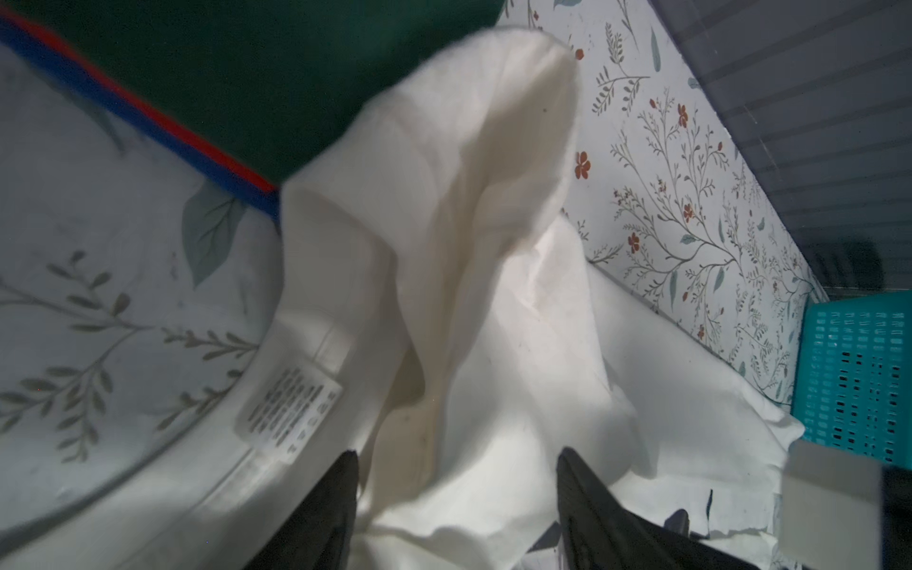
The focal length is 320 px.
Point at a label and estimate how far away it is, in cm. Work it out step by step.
Location: (280, 418)
Endpoints: (261, 390), (316, 429)
Span in the image = sqrt((316 - 261)**2 + (429 - 390)**2) = 67 px
Actual span ~ 2.4 cm
Distance = focal length * actual span / span in the image = 320 * 2.4 / 67 = 11.5 cm
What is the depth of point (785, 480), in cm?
10.3
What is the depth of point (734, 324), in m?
0.34
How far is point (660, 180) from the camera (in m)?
0.25
